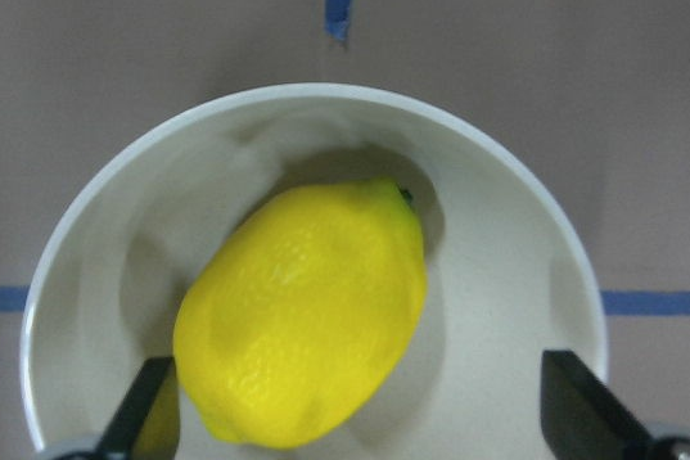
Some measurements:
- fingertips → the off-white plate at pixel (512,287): 5.9 cm
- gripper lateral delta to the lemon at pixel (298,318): 1.5 cm to the left
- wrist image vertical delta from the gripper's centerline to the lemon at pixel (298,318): 1.4 cm up
